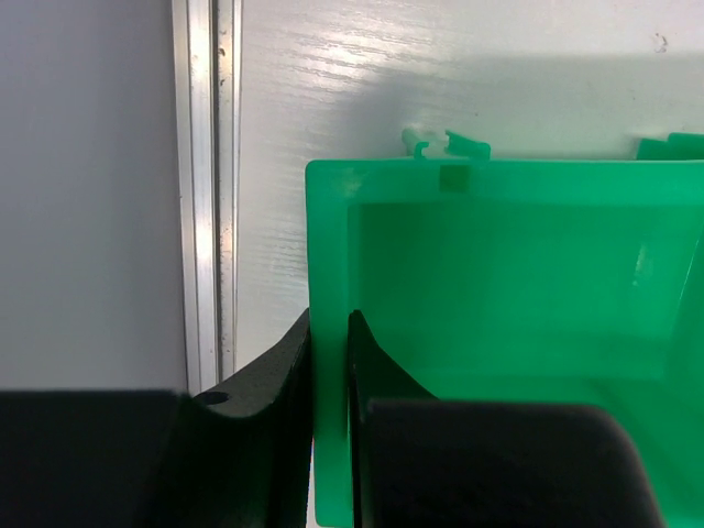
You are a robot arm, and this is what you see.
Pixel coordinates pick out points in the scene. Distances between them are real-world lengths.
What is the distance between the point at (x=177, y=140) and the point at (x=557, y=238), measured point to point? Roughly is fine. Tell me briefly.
Around 17 cm, point to point.
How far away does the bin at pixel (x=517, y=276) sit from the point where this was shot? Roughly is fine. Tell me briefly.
Approximately 20 cm.
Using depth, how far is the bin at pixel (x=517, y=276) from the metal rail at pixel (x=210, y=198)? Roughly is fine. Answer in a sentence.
My estimate is 14 cm.
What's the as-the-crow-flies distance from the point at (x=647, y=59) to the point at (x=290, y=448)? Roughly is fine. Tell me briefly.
Estimated: 18 cm.
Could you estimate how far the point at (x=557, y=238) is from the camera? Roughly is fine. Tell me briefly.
Around 19 cm.
